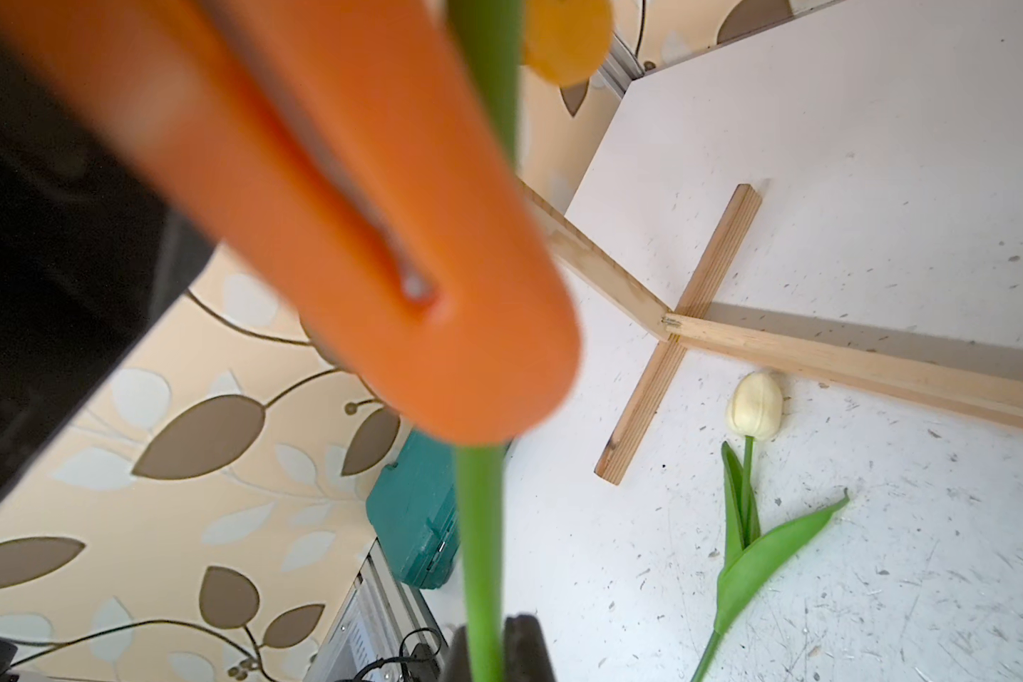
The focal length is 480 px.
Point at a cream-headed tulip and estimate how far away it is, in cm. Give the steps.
Position in the image: (756, 405)
Edges: (750, 437), (762, 372)
Apparent size = sqrt((762 - 750)^2 + (437 - 372)^2) = 66 px
Actual size ≈ 4.2 cm
Distance from the camera = focal length * actual size / apparent size = 480 * 4.2 / 66 = 30.5 cm
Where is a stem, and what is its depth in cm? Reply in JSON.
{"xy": [708, 655], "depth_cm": 31.2}
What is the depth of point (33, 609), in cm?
54.3
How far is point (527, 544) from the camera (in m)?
0.48
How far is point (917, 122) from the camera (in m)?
0.34
